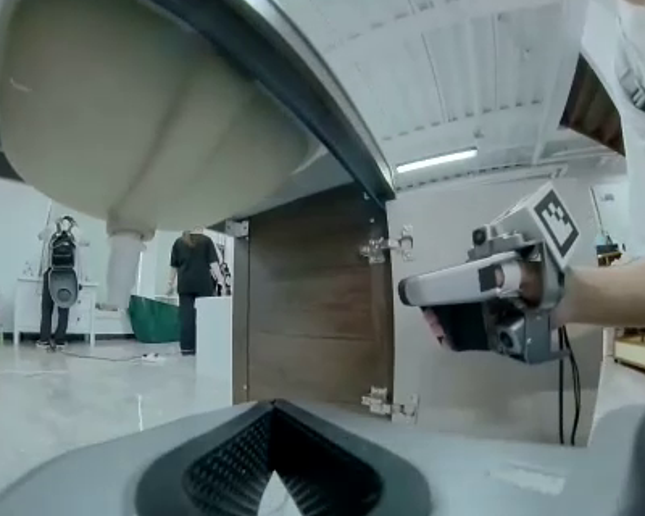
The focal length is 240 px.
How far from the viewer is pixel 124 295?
0.242 metres

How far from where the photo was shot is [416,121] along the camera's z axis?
319.1 centimetres

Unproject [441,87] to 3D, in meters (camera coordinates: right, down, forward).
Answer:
(1.466, -1.994, 2.579)

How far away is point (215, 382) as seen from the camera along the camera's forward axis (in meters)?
1.330

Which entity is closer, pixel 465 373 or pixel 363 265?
pixel 465 373

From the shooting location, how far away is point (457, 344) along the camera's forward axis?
23.9 centimetres

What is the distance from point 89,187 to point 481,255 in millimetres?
444

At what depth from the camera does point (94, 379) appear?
0.984 metres

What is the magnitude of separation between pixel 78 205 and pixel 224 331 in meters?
1.385

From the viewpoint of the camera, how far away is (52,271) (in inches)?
61.17

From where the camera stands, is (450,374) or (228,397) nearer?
(450,374)

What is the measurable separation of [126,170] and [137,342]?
3606mm

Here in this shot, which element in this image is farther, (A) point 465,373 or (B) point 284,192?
(B) point 284,192

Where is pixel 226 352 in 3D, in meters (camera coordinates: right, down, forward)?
(-0.612, 0.620, 1.427)

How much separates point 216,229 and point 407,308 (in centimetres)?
51.6

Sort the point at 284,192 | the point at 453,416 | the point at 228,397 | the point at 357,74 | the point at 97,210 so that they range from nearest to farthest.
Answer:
the point at 97,210 < the point at 453,416 < the point at 284,192 < the point at 228,397 < the point at 357,74

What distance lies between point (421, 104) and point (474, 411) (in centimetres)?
348.0

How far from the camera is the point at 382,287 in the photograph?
0.482 metres

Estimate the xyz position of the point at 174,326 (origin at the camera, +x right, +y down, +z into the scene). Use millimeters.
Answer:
(-2113, 985, 3000)

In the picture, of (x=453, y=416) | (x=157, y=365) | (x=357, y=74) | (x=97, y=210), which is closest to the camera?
(x=97, y=210)

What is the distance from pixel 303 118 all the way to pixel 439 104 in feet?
11.566

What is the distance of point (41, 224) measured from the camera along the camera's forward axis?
6.440 ft

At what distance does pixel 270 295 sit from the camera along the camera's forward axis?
60.9 centimetres
